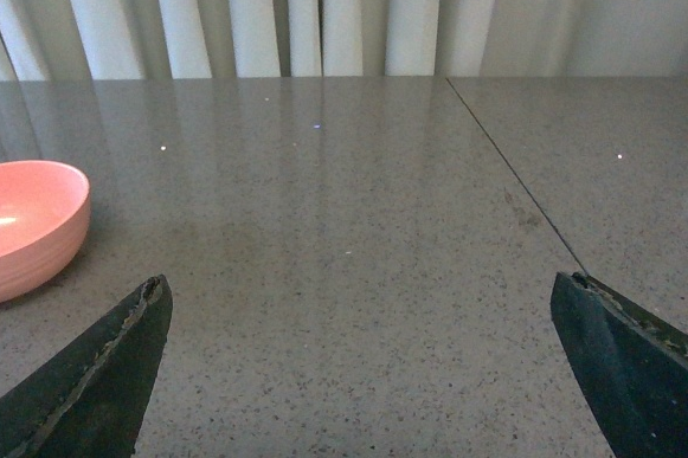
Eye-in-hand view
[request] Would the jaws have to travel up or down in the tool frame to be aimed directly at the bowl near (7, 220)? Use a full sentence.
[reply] In gripper coordinates, pointing straight at the bowl near (7, 220) requires the gripper to move down.
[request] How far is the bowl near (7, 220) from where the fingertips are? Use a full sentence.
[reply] The gap between the jaw tips and the bowl near (7, 220) is about 15.0 inches.
